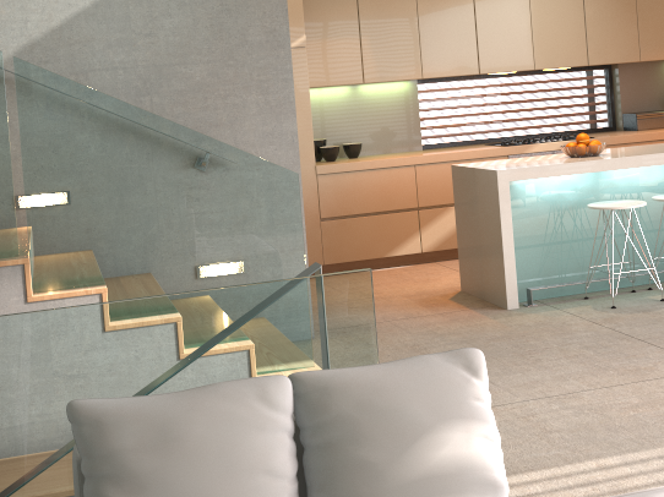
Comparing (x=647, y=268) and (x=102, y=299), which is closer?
(x=102, y=299)

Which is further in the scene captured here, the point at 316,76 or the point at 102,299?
the point at 316,76

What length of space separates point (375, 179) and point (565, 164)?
2155 mm

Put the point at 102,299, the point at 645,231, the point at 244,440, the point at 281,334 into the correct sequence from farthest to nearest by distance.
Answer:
the point at 645,231
the point at 102,299
the point at 281,334
the point at 244,440

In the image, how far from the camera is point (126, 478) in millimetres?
2312

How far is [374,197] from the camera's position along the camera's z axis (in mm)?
8866

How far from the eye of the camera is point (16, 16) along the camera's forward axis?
6.05 m

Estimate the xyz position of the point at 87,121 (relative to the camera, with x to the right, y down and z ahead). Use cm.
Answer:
(-112, -58, 494)

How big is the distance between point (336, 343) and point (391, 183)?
5.84m

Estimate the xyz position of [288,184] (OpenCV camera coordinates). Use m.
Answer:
(-0.21, -0.31, 5.21)

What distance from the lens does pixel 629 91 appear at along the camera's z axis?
10.0 meters

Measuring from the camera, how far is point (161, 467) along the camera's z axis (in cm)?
232

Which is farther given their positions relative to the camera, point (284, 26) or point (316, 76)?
point (316, 76)

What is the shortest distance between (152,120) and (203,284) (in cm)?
81

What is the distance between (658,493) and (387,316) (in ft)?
14.0

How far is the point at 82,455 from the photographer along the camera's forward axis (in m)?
2.34

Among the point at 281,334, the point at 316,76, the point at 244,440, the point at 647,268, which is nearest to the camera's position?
the point at 244,440

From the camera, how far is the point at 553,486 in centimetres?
407

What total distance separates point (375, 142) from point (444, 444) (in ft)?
23.4

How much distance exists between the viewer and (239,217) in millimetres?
5170

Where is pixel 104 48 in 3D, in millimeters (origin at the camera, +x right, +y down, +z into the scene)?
(-1318, -1156, 6195)

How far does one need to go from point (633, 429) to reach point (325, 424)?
98.9 inches

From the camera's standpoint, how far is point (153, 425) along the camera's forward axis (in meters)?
2.35
